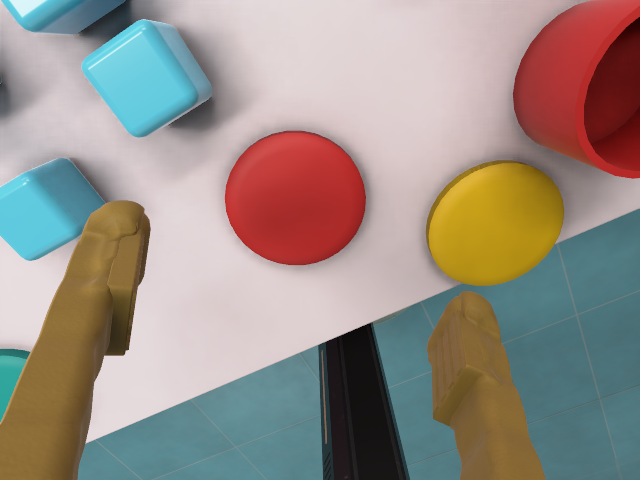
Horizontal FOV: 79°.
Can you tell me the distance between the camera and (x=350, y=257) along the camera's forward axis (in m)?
0.221

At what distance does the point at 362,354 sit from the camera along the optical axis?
0.761 m

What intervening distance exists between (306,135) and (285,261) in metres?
0.068

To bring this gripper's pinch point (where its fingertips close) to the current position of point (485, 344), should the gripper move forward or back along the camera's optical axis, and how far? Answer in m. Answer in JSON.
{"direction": "back", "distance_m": 0.019}

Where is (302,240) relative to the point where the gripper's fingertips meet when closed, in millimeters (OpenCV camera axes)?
(-3, -15, 71)

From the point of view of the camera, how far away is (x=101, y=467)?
62.25 inches

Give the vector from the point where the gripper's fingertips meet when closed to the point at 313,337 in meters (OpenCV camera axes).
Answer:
(0.002, 0.046, 0.110)

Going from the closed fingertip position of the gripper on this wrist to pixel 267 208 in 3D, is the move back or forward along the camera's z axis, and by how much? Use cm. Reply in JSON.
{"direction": "forward", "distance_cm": 6.2}

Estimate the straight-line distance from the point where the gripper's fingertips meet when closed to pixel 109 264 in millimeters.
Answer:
61

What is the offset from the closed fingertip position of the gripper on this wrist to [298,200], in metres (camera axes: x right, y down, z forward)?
(-0.004, -0.035, 0.061)

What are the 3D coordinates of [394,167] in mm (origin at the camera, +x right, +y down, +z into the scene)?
(38, -37, 199)

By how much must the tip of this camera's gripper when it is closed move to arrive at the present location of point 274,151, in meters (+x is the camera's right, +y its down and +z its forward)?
(-0.015, -0.057, 0.050)

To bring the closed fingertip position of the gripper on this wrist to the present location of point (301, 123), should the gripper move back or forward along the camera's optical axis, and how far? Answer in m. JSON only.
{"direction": "forward", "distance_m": 0.053}

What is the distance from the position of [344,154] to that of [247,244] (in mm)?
69

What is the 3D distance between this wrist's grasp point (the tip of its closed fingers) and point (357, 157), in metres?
0.087

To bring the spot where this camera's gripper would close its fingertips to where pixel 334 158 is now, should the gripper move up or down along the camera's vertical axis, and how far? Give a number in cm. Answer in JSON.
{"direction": "up", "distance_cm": 5.4}

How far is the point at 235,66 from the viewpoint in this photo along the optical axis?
0.176 m

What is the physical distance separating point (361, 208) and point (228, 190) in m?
0.067

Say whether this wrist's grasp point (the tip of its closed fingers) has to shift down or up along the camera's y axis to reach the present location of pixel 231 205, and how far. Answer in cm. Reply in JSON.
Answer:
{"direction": "up", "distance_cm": 3.2}

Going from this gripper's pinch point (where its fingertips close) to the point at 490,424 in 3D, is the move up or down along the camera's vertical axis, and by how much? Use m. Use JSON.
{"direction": "down", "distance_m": 0.028}
